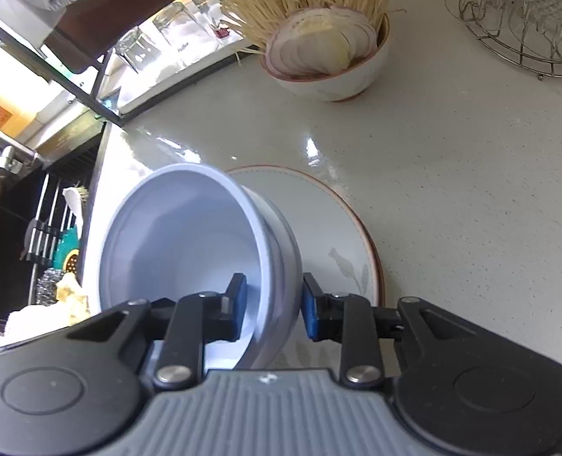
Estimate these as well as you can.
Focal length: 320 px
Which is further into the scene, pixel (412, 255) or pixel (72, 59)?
Pixel (72, 59).
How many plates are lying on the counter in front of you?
There is one plate on the counter.
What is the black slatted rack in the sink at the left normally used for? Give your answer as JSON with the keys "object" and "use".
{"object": "rack", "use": "holding items in the sink and letting them drain"}
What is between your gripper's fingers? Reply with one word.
Bowl
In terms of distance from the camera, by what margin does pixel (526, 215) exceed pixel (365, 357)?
5 inches.
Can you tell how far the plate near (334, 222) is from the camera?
8 inches.
